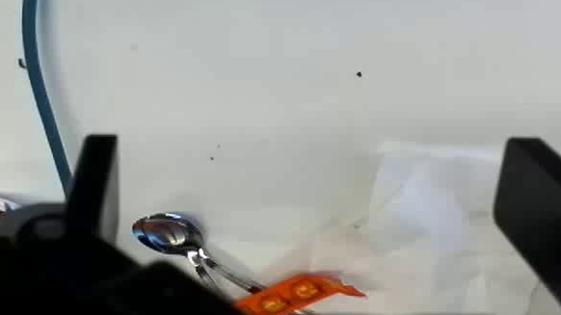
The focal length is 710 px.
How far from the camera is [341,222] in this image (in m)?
0.499

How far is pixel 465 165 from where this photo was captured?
18.65 inches

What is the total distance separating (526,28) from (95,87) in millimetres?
264

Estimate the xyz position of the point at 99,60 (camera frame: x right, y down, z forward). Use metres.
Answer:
(-0.116, -0.062, 0.441)

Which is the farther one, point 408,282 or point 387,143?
point 408,282

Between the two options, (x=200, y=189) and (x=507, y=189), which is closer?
(x=507, y=189)

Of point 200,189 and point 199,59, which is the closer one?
point 199,59

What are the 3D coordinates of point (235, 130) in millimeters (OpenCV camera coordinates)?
(-30, -18, 466)

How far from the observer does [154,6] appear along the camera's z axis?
42.1 centimetres

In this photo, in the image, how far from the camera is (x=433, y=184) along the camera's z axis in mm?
480

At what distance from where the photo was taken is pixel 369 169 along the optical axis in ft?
1.570

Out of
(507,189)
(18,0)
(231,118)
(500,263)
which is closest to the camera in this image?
(507,189)

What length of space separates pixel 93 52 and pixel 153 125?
64 mm

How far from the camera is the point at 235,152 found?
0.475m

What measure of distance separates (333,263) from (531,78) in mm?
178

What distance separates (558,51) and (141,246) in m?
0.301

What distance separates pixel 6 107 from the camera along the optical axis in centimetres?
46.0

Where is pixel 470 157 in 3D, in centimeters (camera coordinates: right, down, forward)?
(11.8, -0.1, 47.2)

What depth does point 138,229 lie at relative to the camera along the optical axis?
19.71 inches

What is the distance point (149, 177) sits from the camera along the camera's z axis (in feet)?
1.596

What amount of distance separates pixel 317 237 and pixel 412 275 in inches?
2.65

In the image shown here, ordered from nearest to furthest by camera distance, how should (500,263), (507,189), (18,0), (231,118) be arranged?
(507,189) < (18,0) < (231,118) < (500,263)

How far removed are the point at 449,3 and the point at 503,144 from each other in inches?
4.02
